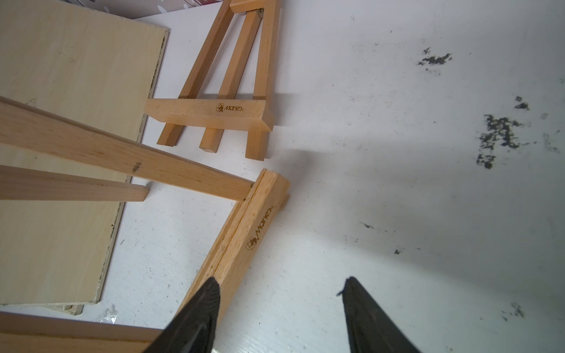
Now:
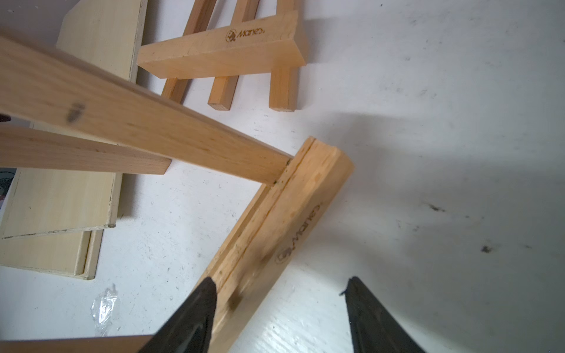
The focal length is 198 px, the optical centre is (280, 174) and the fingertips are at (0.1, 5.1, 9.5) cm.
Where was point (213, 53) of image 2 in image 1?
[206, 116]
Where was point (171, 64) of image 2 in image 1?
[172, 116]
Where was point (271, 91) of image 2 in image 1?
[247, 146]
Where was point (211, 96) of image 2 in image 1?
[202, 142]
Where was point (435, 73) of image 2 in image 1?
[366, 135]
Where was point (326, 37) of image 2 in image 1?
[291, 108]
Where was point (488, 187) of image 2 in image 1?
[397, 211]
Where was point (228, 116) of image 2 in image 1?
[214, 157]
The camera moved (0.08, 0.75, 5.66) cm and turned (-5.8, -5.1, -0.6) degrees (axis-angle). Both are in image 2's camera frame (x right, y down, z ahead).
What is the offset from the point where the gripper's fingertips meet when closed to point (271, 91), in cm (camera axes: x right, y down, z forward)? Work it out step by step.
Same point in image 1: (247, 146)
Lens distortion: small, but non-square pixels can throw off triangulation
Depth by eye ≈ 16.3 cm
Right of the camera ≈ -0.8 cm
Down from the camera ≈ -6.3 cm
From the fingertips = (right, down, depth) - fingertips = (-0.8, -6.3, 16.3) - (0.1, 5.1, 9.5) = (-0.9, -11.4, 6.8) cm
Between the fingers? no
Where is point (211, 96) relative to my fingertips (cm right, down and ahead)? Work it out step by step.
Same point in image 1: (202, 142)
Lens distortion: small, but non-square pixels can throw off triangulation
Depth by eye ≈ 20.1 cm
Right of the camera ≈ -7.1 cm
Down from the camera ≈ -7.3 cm
From the fingertips = (right, down, depth) - fingertips = (-7.1, -7.3, 20.1) - (0.1, 5.1, 9.5) = (-7.2, -12.4, 10.6) cm
Between the fingers? no
